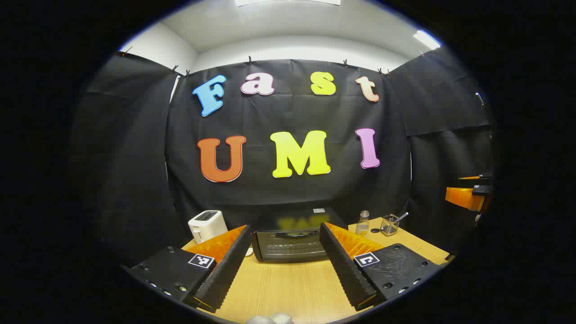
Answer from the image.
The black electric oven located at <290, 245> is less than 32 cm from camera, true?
No

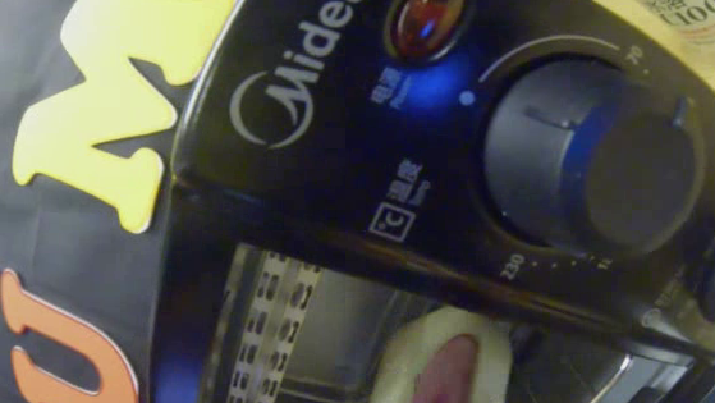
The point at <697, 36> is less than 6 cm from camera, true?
No

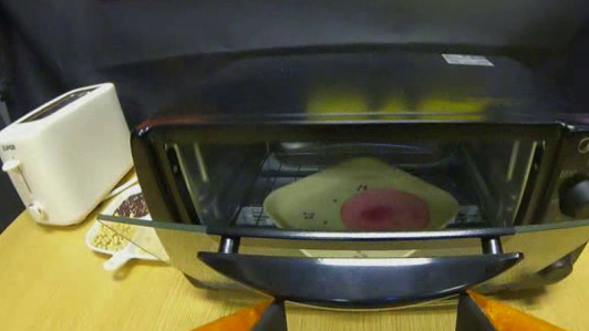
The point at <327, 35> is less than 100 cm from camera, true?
Yes

